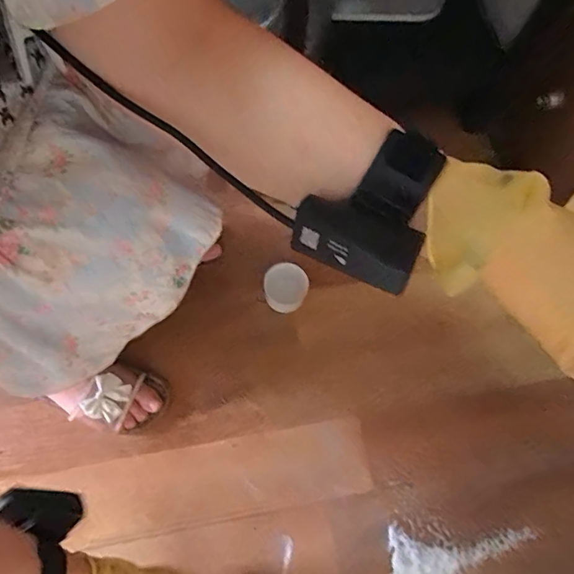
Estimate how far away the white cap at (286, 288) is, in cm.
64.0
